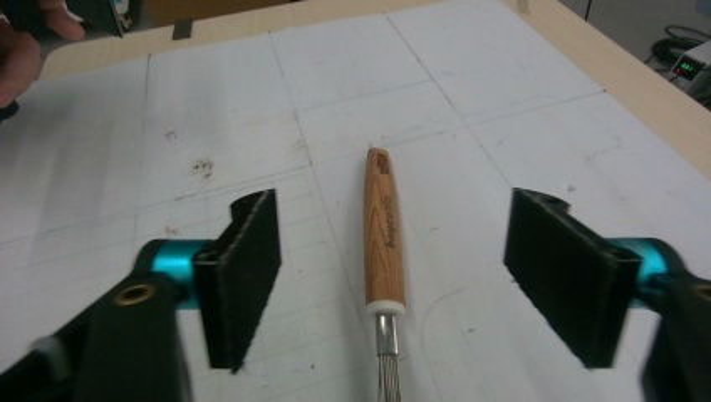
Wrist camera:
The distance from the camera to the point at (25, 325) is 20.2 cm.
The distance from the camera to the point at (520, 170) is 25.7 cm.
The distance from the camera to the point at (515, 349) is 18.6 cm.
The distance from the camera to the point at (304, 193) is 25.2 cm.
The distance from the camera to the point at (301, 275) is 21.5 cm.
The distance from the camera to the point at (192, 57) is 35.9 cm.
